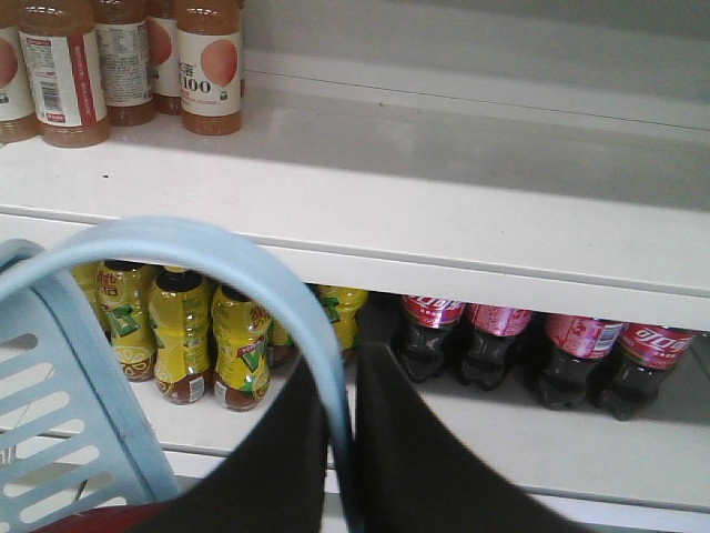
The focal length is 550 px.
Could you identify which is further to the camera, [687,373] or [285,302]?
[687,373]

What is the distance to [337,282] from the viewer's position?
447 millimetres

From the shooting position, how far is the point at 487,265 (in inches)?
17.70

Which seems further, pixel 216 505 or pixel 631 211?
pixel 631 211

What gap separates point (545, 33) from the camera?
26.50 inches

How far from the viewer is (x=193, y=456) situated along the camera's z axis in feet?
2.099

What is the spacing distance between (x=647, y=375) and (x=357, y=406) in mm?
682

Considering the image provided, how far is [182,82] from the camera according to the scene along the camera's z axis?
0.584 m

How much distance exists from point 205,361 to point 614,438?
20.57 inches

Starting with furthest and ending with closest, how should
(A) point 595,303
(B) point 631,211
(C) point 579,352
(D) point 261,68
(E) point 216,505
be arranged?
1. (D) point 261,68
2. (C) point 579,352
3. (B) point 631,211
4. (A) point 595,303
5. (E) point 216,505

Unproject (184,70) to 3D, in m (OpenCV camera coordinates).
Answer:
(-0.165, -0.181, 0.572)

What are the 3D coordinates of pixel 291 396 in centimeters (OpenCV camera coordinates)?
(-0.8, 2.5, 8.9)

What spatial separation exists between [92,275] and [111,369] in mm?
485

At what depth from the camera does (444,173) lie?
0.587m

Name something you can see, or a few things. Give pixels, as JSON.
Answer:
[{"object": "basket", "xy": [57, 429]}]

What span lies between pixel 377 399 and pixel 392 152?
1.783 ft

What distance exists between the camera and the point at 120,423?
154mm

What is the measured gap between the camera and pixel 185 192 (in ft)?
1.612
